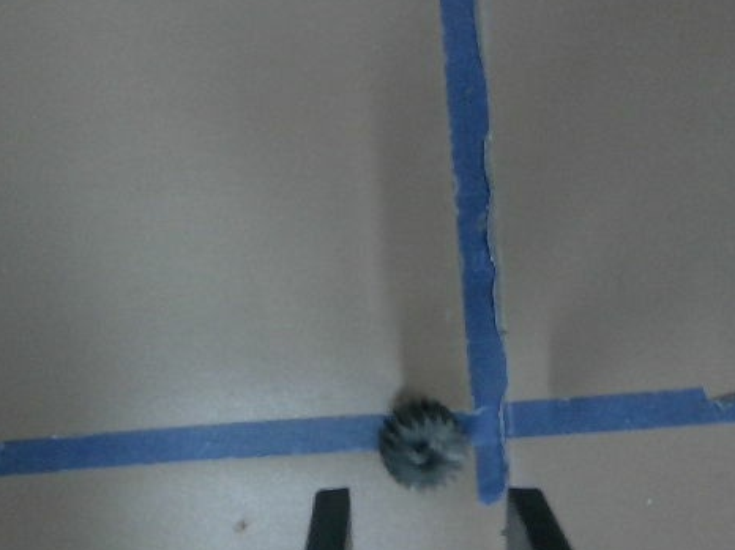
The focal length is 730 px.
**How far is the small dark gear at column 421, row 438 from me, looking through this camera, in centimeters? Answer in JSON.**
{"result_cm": 19.1}

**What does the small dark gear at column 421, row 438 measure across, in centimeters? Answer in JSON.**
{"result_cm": 2.3}

